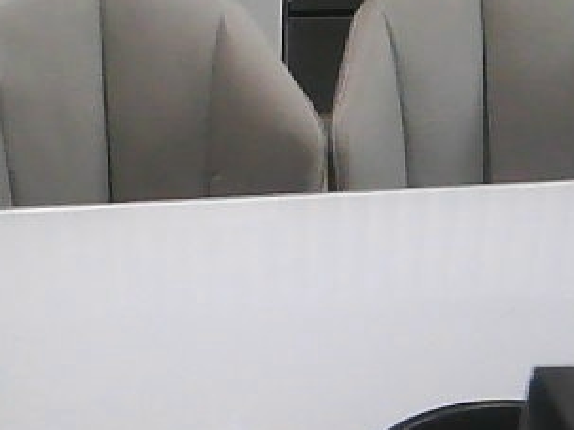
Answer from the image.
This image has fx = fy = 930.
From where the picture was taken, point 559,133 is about 123 cm away.
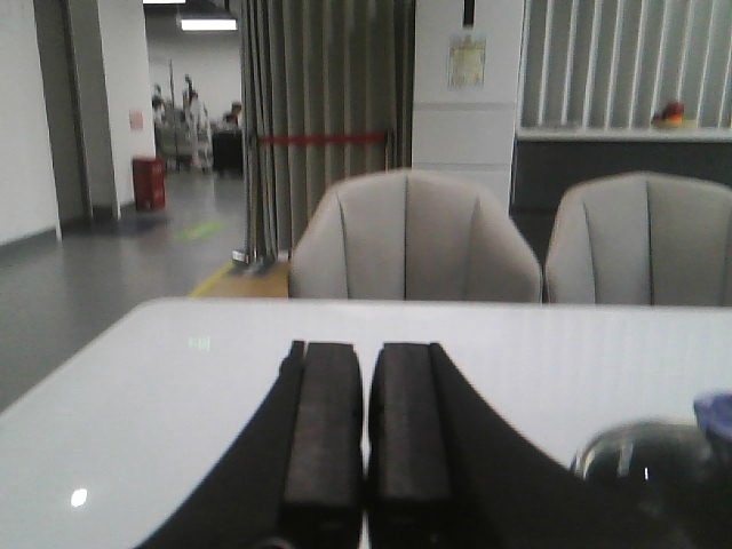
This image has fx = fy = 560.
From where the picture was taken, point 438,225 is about 115 cm away.
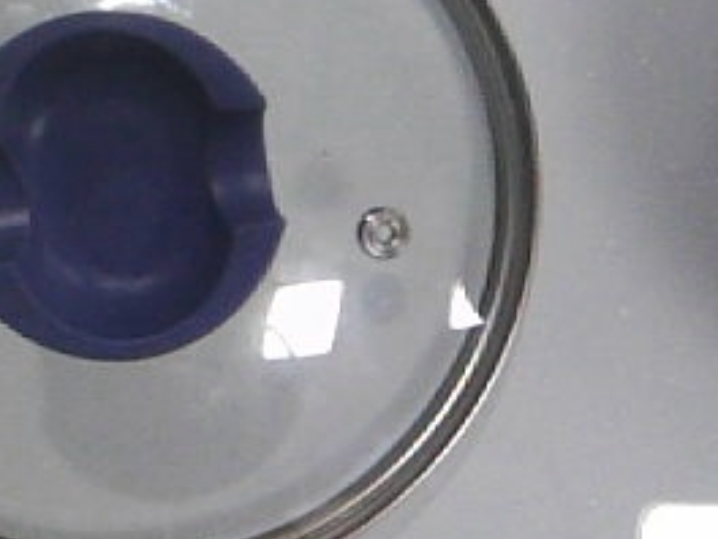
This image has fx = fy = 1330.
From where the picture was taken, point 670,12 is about 30 cm away.
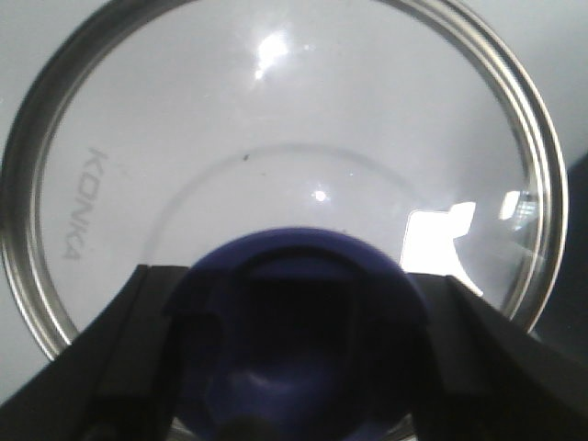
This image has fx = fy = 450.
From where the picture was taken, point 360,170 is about 24 cm away.
